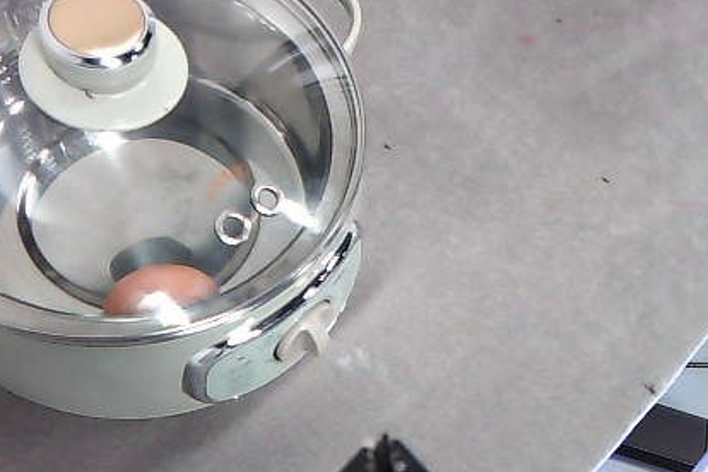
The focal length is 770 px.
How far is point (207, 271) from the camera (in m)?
0.430
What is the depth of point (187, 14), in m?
0.436
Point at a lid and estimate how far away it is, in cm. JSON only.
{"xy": [100, 122], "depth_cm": 34.1}
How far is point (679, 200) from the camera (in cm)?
58.5
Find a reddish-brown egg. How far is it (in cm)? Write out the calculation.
Pixel: (156, 284)
Opposite edges: (105, 298), (209, 276)
Apparent size = √((209 − 105)² + (298 − 276)²) = 106 px
Physical size ≈ 5.1 cm
Depth = focal length × physical size / apparent size = 770 × 5.1 / 106 = 37.0 cm
